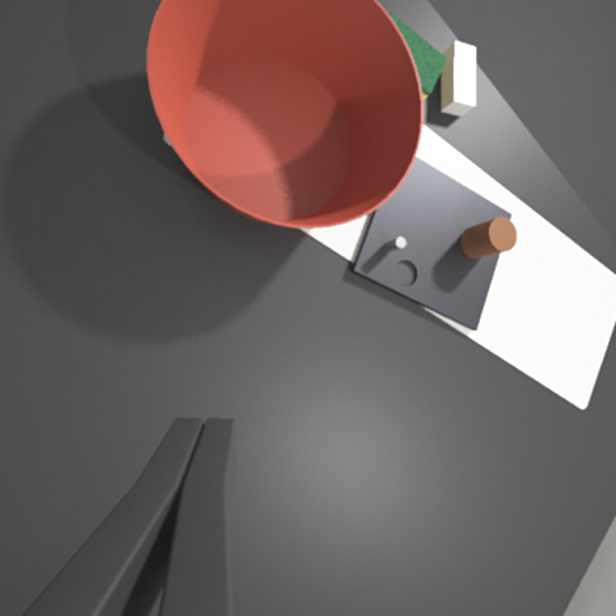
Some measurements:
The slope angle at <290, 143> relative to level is 0 degrees.
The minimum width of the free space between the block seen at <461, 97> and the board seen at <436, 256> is 8.1 centimeters.
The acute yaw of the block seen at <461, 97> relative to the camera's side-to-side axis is 88 degrees.
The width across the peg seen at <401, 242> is 1.2 centimeters.
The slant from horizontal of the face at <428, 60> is 0 degrees.
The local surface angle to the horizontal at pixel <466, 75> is 0 degrees.
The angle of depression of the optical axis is 71 degrees.
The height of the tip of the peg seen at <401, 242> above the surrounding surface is 2.8 centimeters.
